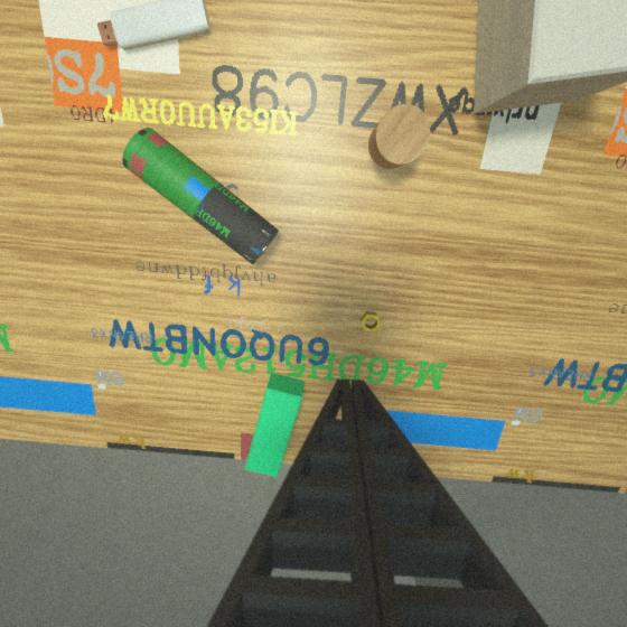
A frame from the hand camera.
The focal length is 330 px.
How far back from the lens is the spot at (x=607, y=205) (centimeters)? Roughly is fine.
16 centimeters
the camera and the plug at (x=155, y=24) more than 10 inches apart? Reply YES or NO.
NO
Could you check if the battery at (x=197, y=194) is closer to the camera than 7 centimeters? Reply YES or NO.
NO
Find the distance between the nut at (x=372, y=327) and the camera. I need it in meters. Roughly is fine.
0.18 meters
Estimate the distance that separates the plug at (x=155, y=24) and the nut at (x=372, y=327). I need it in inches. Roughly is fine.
7 inches
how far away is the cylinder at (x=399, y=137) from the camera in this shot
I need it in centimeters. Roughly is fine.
13 centimeters
